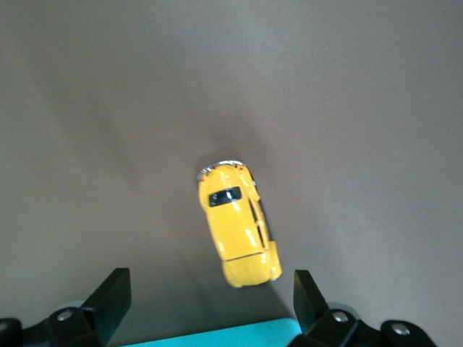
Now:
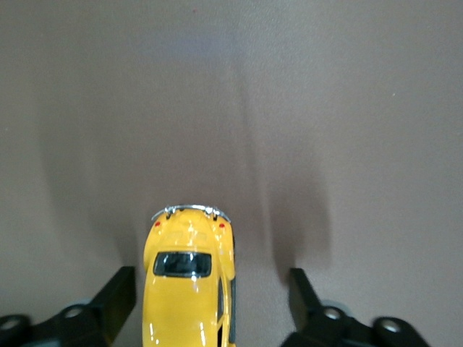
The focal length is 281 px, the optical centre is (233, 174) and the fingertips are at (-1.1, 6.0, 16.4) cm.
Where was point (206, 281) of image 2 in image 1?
[241, 201]
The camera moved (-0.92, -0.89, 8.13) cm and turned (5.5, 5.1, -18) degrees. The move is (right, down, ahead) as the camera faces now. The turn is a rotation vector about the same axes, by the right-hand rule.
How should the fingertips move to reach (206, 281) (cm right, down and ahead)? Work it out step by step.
Match in image 1: (241, 201)
Lens distortion: small
Corrected for the turn = (241, 201) rotated by (-5.5, -5.1, 18) degrees = (203, 225)
Parallax in y = 225 − 281 = -56 px
Pixels from centre = 225 − 174 = 51 px
Depth = (focal length × move down − pixels from centre × move ahead) / parallax = (281 × (-0.89) − 51 × 8.13) / (-56) = (-250.09 − 414.63) / (-56) = -664.72 / (-56) = 11.9 cm
Right of the camera = (x − centre x) × depth / focal length = (206 − 233) × 11.9 / 281 = -1.1 cm
Down from the camera = (y − centre y) × depth / focal length = (281 − 174) × 11.9 / 281 = 4.5 cm
Offset = (right, down, depth) − fingertips = (-1.1, 4.5, 11.9) − (-1.1, 6.0, 16.4) = (0.0, -1.5, -4.5) cm
Would closing now pinch that exact spot? no
